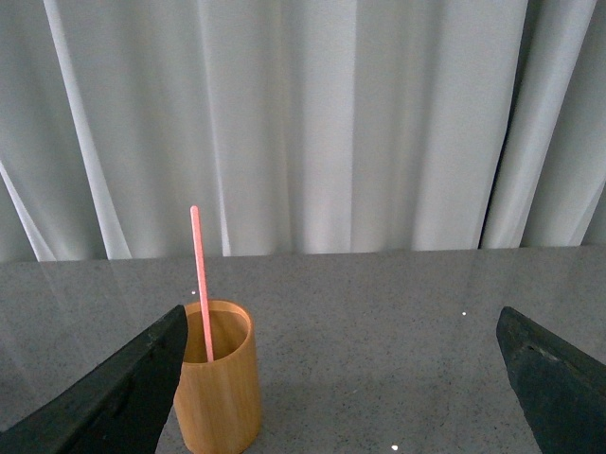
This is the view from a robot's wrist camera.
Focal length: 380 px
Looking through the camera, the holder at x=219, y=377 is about 0.300 m away.
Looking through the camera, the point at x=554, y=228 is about 0.653 m away.
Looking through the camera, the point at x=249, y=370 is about 0.324 m away.
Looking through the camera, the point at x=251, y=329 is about 0.324 m away.
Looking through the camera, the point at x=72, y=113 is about 0.513 m away.
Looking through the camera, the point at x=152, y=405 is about 0.081 m away.
